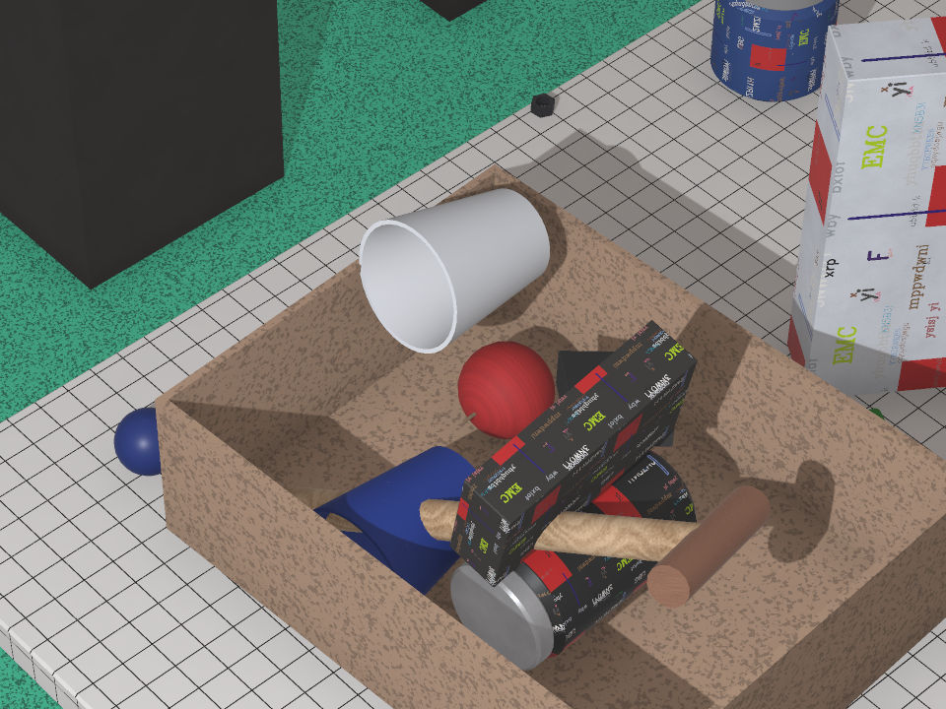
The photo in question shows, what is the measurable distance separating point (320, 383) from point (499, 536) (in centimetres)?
26.5

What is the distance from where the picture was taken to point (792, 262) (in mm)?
2075

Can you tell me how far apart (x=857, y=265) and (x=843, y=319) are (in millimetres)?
49

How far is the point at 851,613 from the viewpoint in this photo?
1728 millimetres

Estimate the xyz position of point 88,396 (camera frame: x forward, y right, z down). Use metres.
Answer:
(1.976, -0.256, 0.028)

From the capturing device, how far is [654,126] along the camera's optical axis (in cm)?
217.2

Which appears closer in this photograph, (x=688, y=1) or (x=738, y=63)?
(x=738, y=63)

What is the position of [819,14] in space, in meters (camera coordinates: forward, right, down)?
(2.136, 0.249, -0.244)

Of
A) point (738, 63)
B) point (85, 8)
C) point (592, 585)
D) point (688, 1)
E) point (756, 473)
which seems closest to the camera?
point (592, 585)

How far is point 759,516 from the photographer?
1740mm

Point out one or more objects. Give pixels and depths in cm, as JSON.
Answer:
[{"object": "cup", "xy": [472, 258], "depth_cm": 184.9}, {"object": "nut", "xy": [542, 101], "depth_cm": 218.4}]

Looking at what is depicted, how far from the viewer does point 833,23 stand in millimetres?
2161

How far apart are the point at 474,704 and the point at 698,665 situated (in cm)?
17.1

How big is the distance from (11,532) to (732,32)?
650mm

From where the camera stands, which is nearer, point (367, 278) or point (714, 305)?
point (367, 278)

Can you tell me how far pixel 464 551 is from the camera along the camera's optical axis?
69.30 inches

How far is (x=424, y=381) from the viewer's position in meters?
1.99

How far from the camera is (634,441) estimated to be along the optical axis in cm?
177.4
